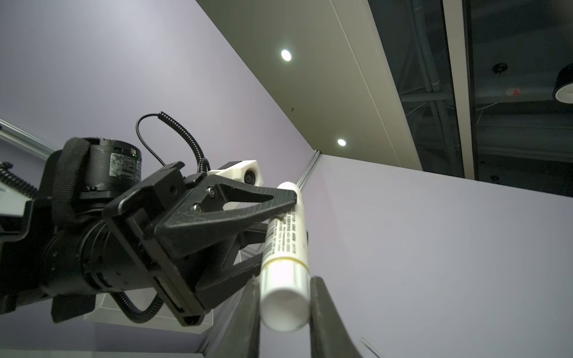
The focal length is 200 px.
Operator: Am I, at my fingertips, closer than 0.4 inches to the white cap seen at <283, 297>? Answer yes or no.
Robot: no
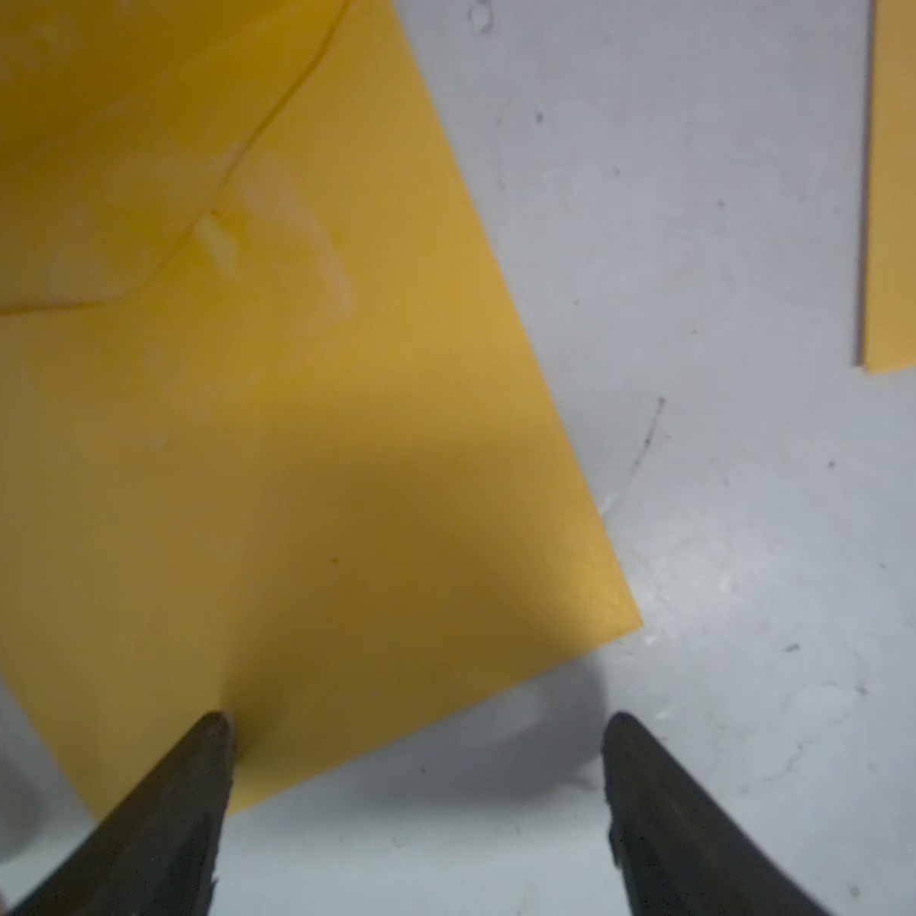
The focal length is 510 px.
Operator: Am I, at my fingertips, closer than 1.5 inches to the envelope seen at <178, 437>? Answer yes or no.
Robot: no
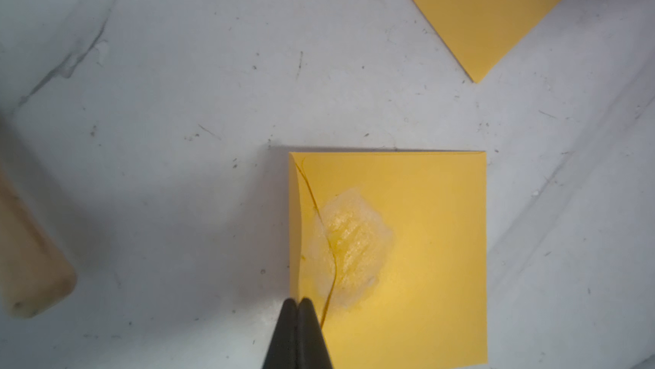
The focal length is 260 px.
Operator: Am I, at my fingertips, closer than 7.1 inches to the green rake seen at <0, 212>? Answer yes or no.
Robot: yes
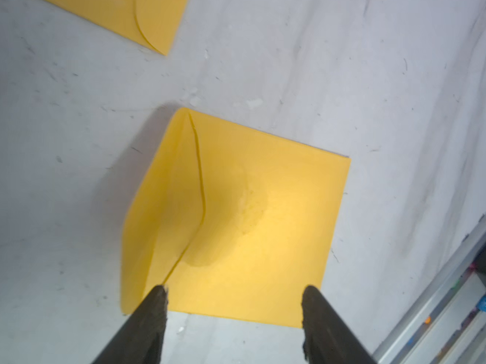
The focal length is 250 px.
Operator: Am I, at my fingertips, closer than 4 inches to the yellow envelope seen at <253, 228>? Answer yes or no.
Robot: yes
